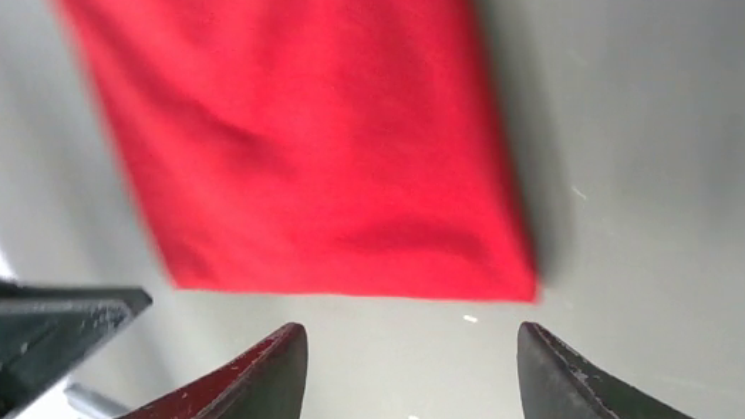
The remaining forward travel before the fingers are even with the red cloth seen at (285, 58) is 4.3 inches.
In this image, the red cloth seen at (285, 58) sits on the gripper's left.
